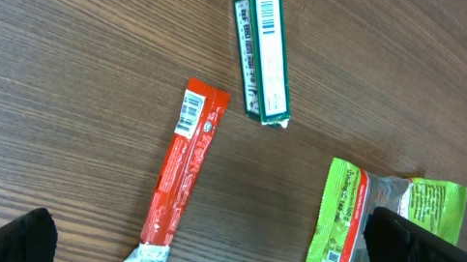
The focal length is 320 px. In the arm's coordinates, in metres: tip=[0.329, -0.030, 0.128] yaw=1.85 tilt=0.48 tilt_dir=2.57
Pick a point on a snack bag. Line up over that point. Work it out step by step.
Snack bag: at (427, 200)
Where the gripper would land: (140, 132)
Error right in the picture ≈ 0.299 m
Error up in the picture ≈ -0.092 m
Picture right, in the arm's axes = (cos(yaw), sin(yaw)) = (cos(1.85), sin(1.85)) = (-0.276, 0.961)
Picture up, in the arm's axes = (-sin(yaw), cos(yaw)) = (-0.961, -0.276)
Move = error right × picture right + error up × picture up = 0.299 × (-0.276, 0.961) + (-0.092) × (-0.961, -0.276) = (0.006, 0.313) m
New position = tip + move = (0.329, -0.030) + (0.006, 0.313) = (0.335, 0.283) m
Distance to move = √(0.006² + 0.313²) = 0.313 m
Lined up to begin with (within 0.02 m)? 0.313 ≥ 0.02, so no
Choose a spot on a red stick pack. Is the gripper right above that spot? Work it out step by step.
Red stick pack: at (206, 99)
Where the gripper would land: (140, 132)
Error right in the picture ≈ 0.050 m
Error up in the picture ≈ 0.024 m
Picture right, in the arm's axes = (cos(yaw), sin(yaw)) = (cos(1.85), sin(1.85)) = (-0.276, 0.961)
Picture up, in the arm's axes = (-sin(yaw), cos(yaw)) = (-0.961, -0.276)
Move = error right × picture right + error up × picture up = 0.050 × (-0.276, 0.961) + 0.024 × (-0.961, -0.276) = (-0.037, 0.041) m
New position = tip + move = (0.329, -0.030) + (-0.037, 0.041) = (0.292, 0.011) m
Distance to move = √((-0.037)² + 0.041²) = 0.055 m
Lined up (within 0.02 m)? 0.055 ≥ 0.02, so no
